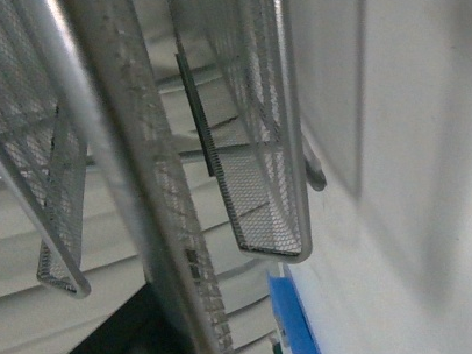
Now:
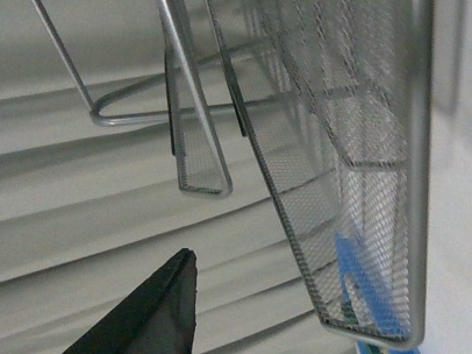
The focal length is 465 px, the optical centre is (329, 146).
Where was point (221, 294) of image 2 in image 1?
hidden
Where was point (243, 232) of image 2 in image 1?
hidden
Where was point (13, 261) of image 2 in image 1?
out of view
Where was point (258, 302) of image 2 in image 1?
hidden
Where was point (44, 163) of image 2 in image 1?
out of view
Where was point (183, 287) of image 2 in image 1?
on the gripper
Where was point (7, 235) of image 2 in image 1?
out of view
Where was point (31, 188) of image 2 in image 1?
out of view
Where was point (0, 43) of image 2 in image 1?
out of view
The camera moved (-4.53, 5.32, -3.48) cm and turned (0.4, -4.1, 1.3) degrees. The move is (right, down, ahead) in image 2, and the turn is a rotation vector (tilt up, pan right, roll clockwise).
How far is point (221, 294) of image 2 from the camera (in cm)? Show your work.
In image 1: hidden, so can't triangulate
Depth ≈ 78.4 cm
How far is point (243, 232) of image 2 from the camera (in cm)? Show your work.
In image 1: hidden, so can't triangulate
Depth ≈ 72.1 cm
